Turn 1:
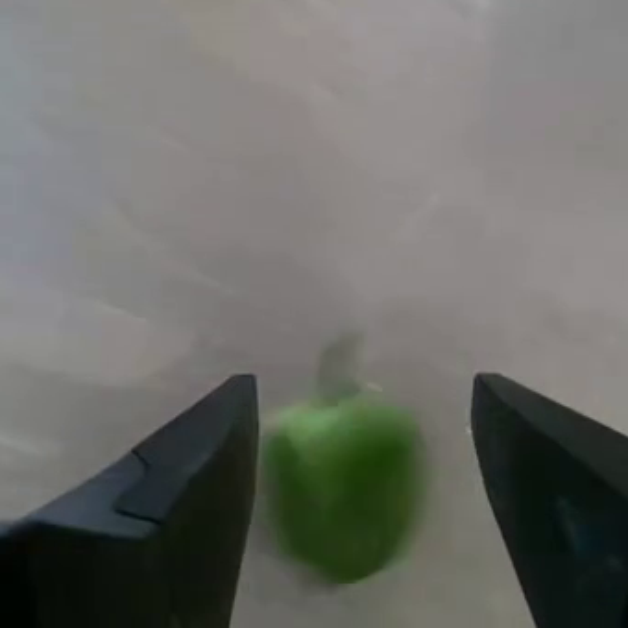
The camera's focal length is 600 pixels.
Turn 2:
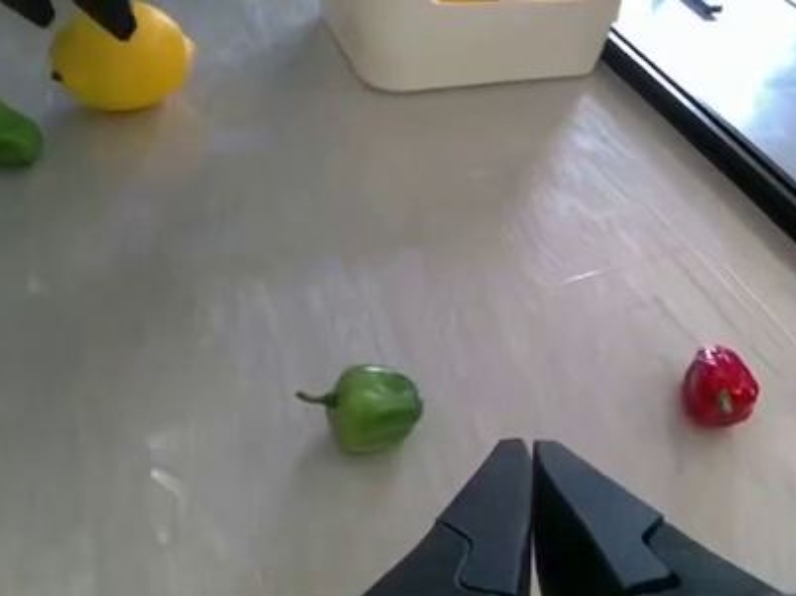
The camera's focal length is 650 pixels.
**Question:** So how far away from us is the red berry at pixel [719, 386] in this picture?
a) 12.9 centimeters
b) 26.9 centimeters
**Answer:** b

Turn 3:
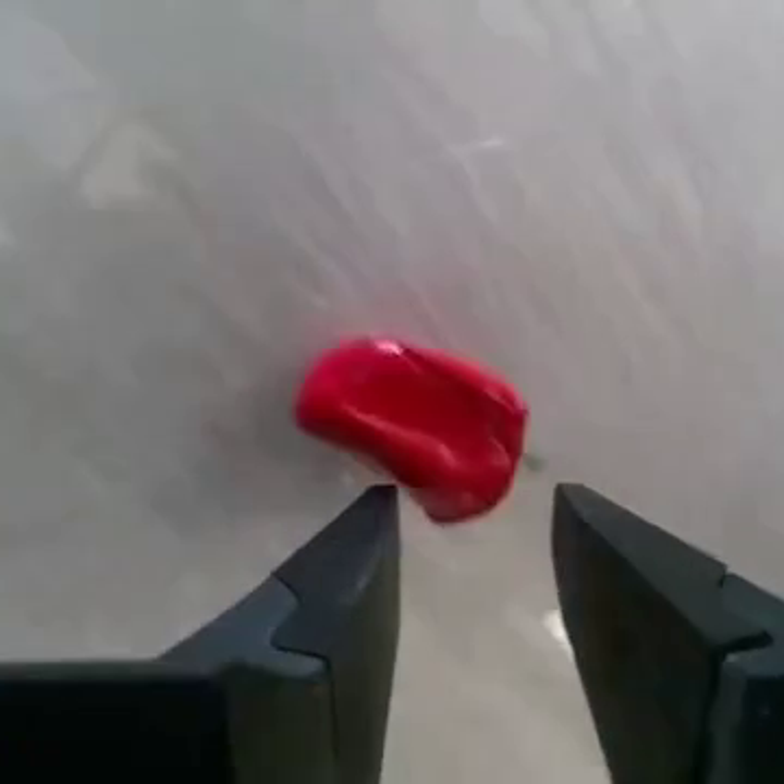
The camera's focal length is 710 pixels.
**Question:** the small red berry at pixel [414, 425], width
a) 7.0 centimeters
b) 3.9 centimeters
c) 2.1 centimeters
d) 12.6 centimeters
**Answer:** c

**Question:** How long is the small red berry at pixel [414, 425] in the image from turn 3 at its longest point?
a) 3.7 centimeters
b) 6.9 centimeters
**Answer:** a

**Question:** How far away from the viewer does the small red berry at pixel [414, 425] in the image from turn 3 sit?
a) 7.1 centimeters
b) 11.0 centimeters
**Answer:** b

